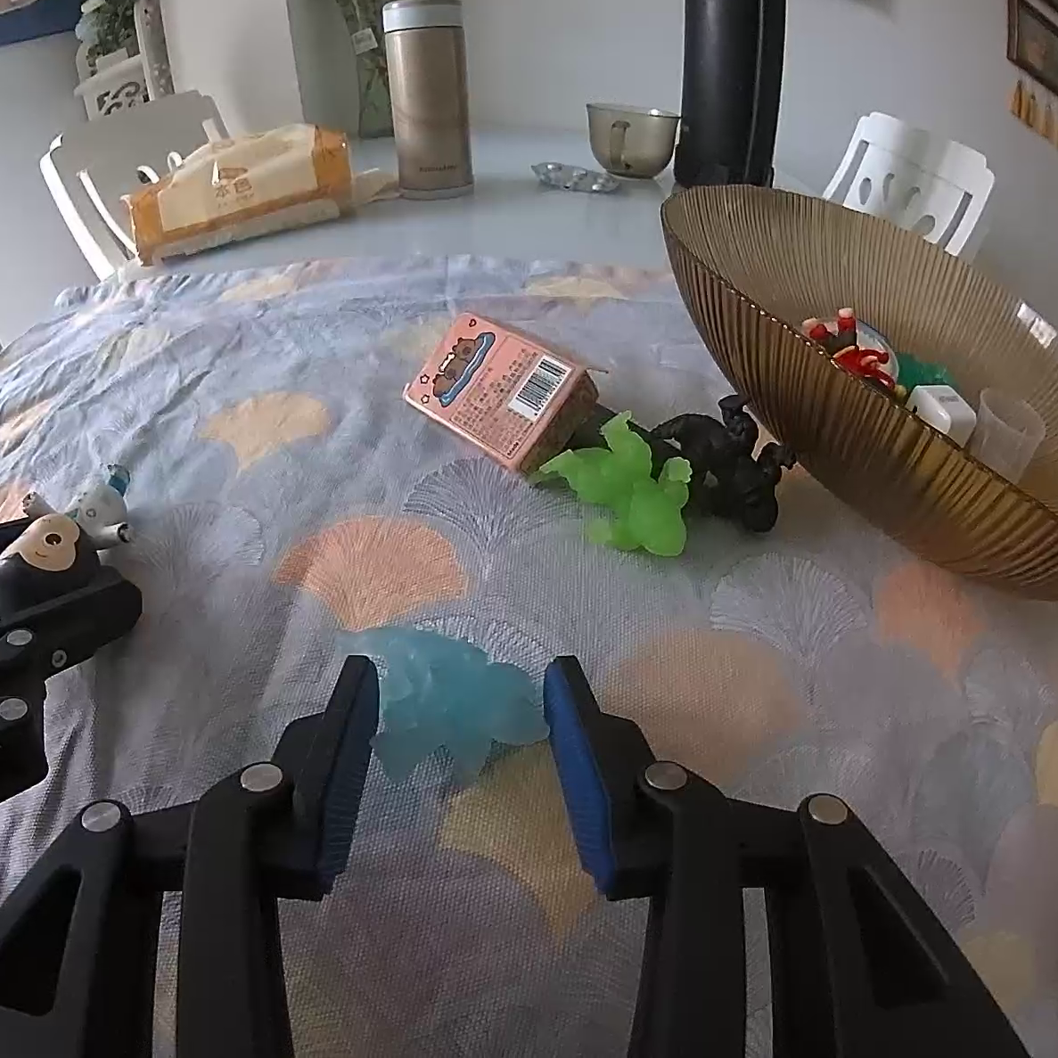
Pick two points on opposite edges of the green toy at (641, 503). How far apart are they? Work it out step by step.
Physical span ≈ 3.9 cm
Edges: (598, 447), (681, 554)
Apparent span = √((681 - 598)² + (554 - 447)²) = 135 px
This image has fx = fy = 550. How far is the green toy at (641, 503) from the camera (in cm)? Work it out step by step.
Distance = focal length × physical span / apparent span = 550 × 3.9 / 135 = 15.9 cm
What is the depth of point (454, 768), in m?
0.12
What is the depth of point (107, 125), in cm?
44.0
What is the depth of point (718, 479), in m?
0.16
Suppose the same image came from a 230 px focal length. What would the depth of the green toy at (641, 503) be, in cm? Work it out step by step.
Distance = focal length × physical span / apparent span = 230 × 3.9 / 135 = 6.6 cm
